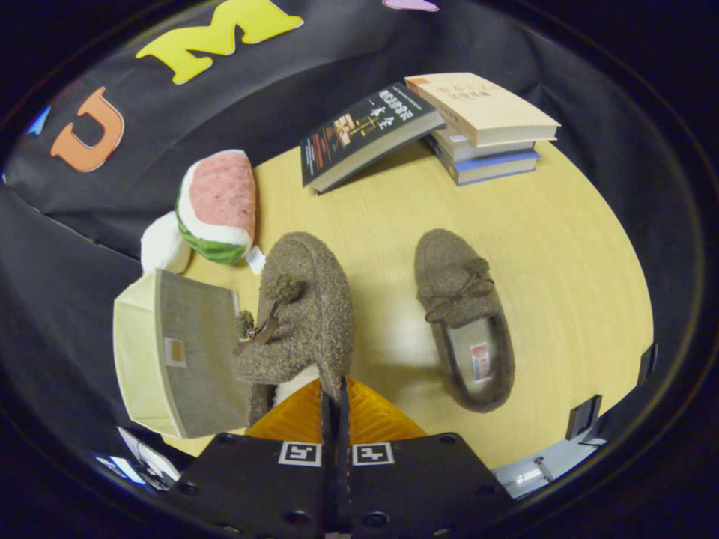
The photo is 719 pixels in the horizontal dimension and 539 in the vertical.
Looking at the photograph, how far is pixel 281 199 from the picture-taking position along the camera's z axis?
1.482 ft

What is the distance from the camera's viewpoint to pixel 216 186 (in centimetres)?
35.2

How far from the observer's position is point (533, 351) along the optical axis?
0.22 metres

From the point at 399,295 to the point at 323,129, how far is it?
39.5 cm

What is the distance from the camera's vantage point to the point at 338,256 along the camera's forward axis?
0.36 meters

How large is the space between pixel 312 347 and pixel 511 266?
0.28 m

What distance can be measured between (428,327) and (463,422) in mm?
154

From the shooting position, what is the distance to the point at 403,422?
0.270 ft

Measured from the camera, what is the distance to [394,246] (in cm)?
34.0

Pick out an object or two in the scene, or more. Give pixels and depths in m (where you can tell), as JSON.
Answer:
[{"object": "fuzzy brown boucle slipper", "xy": [303, 311]}, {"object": "dark-covered book", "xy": [364, 132], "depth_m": 0.335}, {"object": "pale cream fabric storage box", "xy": [177, 352], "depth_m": 0.216}, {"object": "soft plush watermelon slice", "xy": [217, 198], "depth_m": 0.343}, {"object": "light wooden table", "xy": [555, 247]}]

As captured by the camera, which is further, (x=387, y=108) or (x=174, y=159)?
(x=174, y=159)

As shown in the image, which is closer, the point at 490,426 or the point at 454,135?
the point at 490,426

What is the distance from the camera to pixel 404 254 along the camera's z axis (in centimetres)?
33.1

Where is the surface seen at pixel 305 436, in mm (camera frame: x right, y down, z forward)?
(-20, 75, 70)

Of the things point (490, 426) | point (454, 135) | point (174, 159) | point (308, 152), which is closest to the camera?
point (490, 426)

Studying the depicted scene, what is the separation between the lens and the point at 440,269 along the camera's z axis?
0.25 meters

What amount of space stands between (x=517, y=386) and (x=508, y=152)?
38.1cm

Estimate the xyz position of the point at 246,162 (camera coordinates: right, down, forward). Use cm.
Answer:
(-24.3, -27.3, 44.0)
